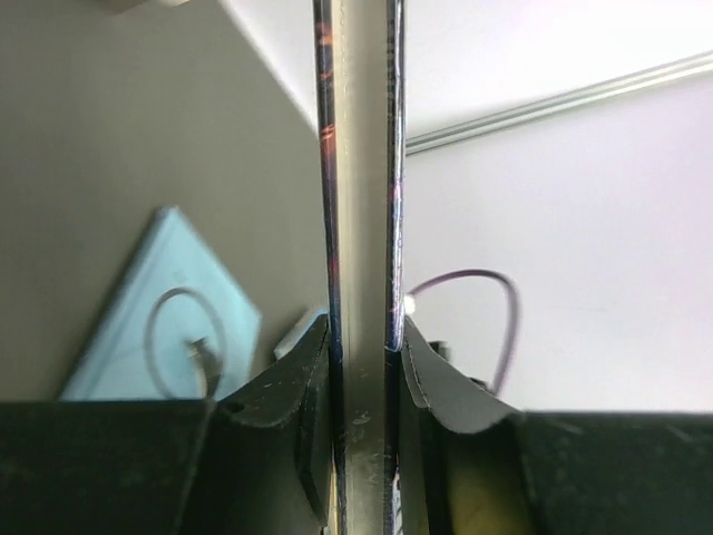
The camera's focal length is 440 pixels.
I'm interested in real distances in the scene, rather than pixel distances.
The direct distance between the spot at x=365, y=458 and the spot at x=39, y=167 works out to 0.258m.
The direct distance between the spot at x=237, y=86 and the spot at x=478, y=36 works out to 0.424m.
The direct distance between the spot at x=628, y=133 and the spot at x=46, y=146 works out to 0.989m.
Of the spot at x=452, y=180 and the spot at x=365, y=458, the one with the larger depth is the spot at x=452, y=180.
The range from the camera to the spot at x=46, y=146 is 0.258m.
The spot at x=478, y=36 has a depth from the camera of 0.724m.
Measured from the camera, the spot at x=237, y=86 is 0.552m away.
